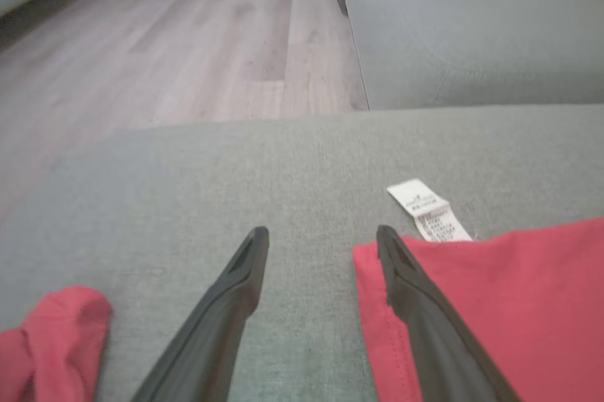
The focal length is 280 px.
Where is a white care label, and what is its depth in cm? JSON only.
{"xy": [426, 206], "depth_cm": 19.0}
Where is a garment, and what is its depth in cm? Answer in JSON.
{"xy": [561, 291], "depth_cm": 14.8}
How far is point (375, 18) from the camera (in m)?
0.635
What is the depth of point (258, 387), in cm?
13.2
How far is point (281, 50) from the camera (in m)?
1.150
